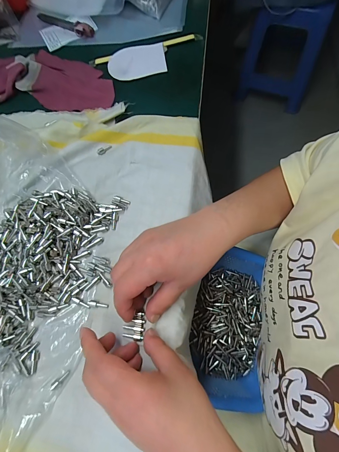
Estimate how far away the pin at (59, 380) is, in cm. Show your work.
Opposite edges: (50, 390), (70, 372)
True size across the view ≈ 2.8 cm
Apparent size = √((70 − 50)² + (390 − 372)²) = 27 px
Focal length ≈ 250 px
Depth = focal length × true size ÷ apparent size = 250 × 2.8 ÷ 27 = 25.9 cm
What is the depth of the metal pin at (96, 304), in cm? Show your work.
Opposite edges: (87, 302), (108, 306)
True size across the view ≈ 2.4 cm
Apparent size = √((108 − 87)² + (306 − 302)²) = 21 px
Depth = focal length × true size ÷ apparent size = 250 × 2.4 ÷ 21 = 28.6 cm
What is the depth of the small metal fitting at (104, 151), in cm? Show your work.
Opposite edges: (97, 153), (111, 145)
True size across the view ≈ 2.4 cm
Apparent size = √((111 − 97)² + (153 − 145)²) = 16 px
Depth = focal length × true size ÷ apparent size = 250 × 2.4 ÷ 16 = 37.5 cm
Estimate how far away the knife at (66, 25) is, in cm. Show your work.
Opposite edges: (37, 16), (95, 32)
True size across the view ≈ 11.4 cm
Apparent size = √((95 − 37)² + (32 − 16)²) = 60 px
Depth = focal length × true size ÷ apparent size = 250 × 11.4 ÷ 60 = 47.5 cm
